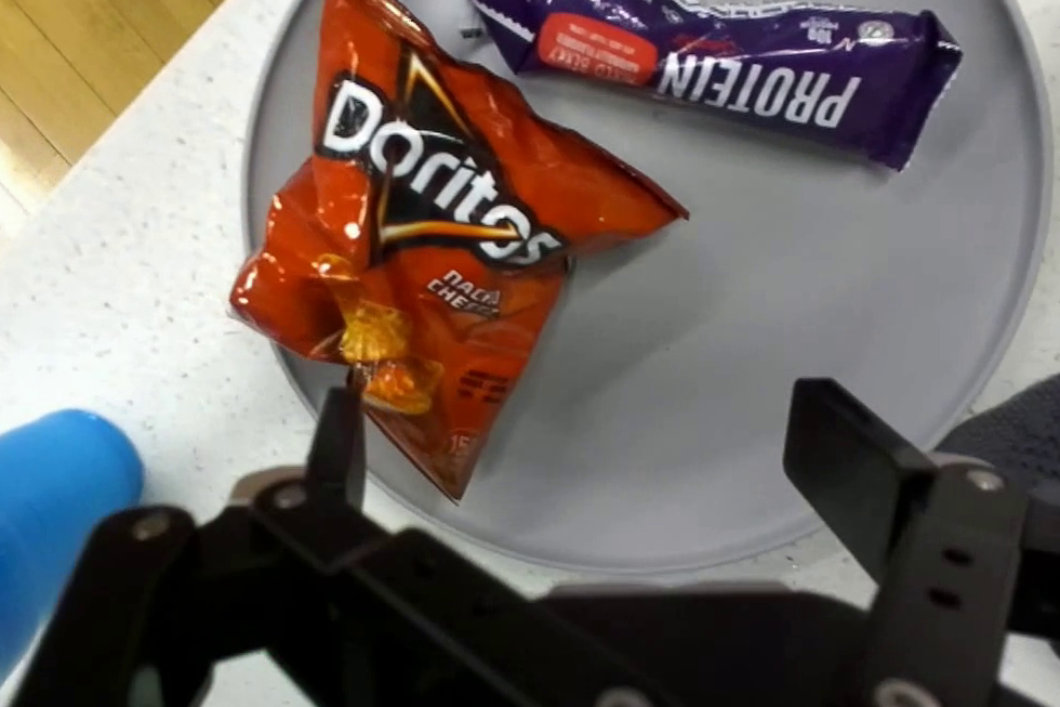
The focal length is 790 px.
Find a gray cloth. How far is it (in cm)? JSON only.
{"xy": [1043, 435], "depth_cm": 27.7}
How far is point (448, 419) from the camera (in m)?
0.256
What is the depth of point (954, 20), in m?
0.238
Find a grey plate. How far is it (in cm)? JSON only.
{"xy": [846, 271], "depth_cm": 27.1}
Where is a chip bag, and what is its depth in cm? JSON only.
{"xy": [442, 206], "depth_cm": 23.2}
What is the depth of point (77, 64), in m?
1.195
